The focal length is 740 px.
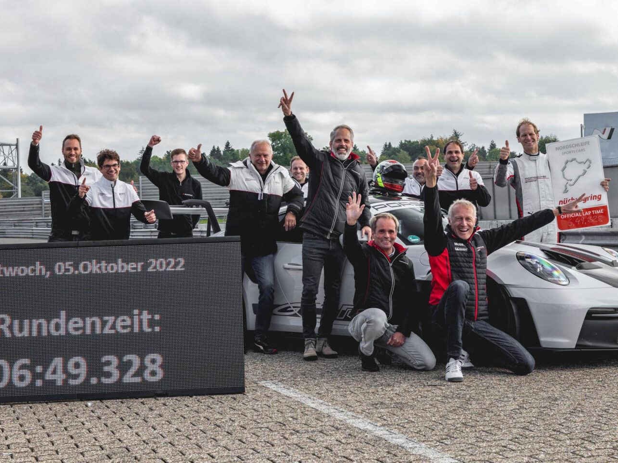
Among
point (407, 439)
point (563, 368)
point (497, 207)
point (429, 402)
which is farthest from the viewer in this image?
point (497, 207)

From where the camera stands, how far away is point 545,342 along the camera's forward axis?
5.33m

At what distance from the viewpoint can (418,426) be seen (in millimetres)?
3937

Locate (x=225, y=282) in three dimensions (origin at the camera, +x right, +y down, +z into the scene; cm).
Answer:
(-52, 32, 454)

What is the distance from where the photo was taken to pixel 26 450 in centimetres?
364

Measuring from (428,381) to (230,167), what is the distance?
2795mm

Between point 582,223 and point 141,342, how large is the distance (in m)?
4.93

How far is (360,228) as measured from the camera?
246 inches

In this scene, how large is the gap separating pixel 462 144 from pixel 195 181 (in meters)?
3.18

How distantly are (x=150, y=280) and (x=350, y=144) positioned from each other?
99.4 inches

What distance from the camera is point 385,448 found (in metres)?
3.54

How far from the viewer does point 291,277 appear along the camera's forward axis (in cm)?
650

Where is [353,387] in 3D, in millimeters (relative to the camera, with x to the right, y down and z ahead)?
(299, 1055, 5004)

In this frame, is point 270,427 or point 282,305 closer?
point 270,427

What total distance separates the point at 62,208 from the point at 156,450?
3.67 metres

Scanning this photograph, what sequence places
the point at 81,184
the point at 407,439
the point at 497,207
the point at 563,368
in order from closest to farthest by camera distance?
the point at 407,439, the point at 563,368, the point at 81,184, the point at 497,207

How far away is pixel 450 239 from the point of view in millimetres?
5529

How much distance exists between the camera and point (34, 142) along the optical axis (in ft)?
22.3

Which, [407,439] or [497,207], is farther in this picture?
[497,207]

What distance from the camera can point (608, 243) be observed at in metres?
12.0

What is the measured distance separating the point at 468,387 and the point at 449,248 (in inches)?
42.7

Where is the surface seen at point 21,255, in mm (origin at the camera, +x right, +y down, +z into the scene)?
(-1754, 146, 4480)

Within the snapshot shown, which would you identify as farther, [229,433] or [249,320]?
[249,320]
